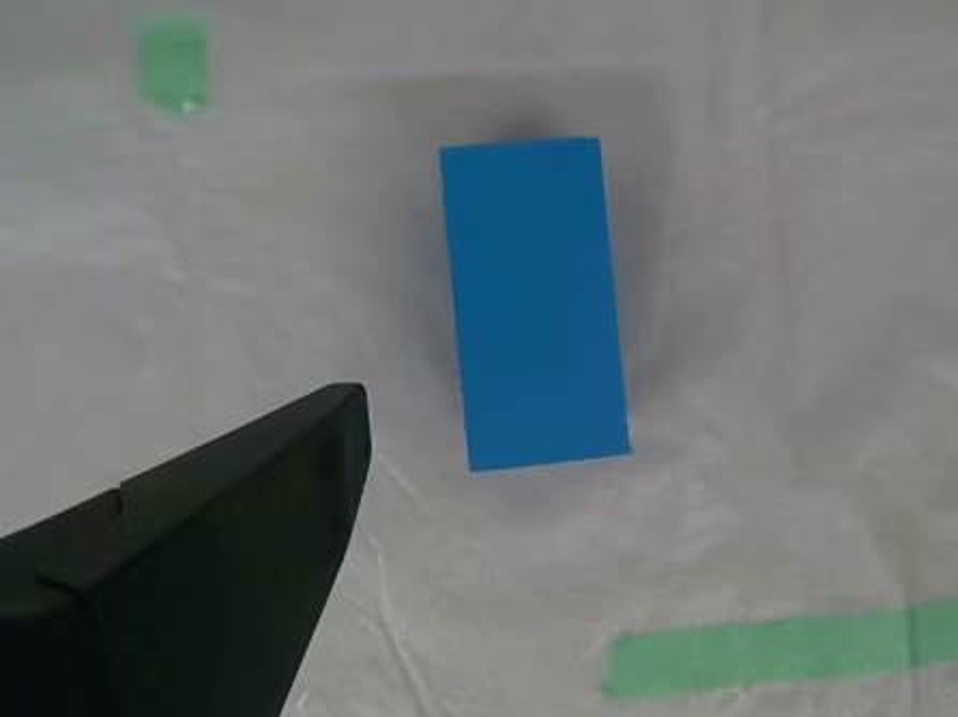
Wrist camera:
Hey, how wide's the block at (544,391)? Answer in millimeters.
The real-world width of the block at (544,391) is close to 39mm.
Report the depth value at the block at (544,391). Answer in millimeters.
The distance from the camera to the block at (544,391) is 204mm.
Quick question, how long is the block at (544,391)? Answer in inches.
The real-world length of the block at (544,391) comes to approximately 3.1in.
